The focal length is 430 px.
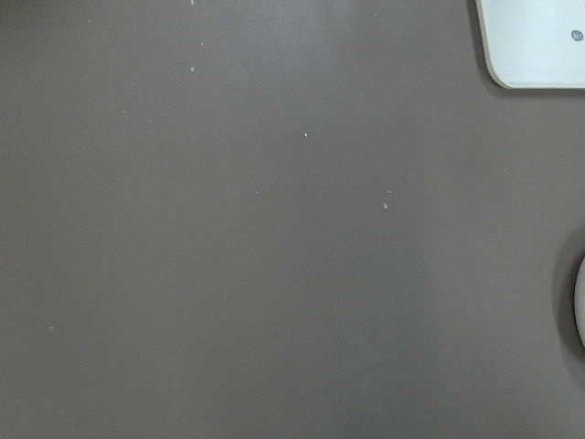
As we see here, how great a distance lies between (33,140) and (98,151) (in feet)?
0.139

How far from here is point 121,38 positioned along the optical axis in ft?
1.085

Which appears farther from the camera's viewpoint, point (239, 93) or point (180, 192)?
point (239, 93)

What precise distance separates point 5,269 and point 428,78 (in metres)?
0.430

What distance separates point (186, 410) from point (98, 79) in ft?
0.863

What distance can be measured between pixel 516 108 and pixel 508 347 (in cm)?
28.8

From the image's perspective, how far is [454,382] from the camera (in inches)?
17.69

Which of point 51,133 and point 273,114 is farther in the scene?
point 273,114

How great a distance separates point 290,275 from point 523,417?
13.43 inches

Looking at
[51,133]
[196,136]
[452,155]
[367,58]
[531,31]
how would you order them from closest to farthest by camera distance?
[51,133] → [196,136] → [367,58] → [452,155] → [531,31]

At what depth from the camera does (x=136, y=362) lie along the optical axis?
12.53 inches

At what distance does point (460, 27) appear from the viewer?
493 millimetres

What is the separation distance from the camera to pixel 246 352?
35.5cm

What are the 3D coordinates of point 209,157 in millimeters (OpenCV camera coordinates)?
(-69, -53, 354)

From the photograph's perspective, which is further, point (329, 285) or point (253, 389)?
point (329, 285)

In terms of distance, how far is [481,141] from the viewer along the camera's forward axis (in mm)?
494

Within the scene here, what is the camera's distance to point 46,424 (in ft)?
0.954

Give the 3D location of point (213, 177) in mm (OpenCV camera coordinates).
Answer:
(-66, -37, 354)

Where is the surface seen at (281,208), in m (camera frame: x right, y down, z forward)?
(-0.011, -0.012, 0.378)

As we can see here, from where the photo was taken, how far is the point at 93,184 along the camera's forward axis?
1.034 ft

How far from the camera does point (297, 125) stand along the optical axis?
39.2cm

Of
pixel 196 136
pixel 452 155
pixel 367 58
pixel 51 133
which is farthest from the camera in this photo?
pixel 452 155

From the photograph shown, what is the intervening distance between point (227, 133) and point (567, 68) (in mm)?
493
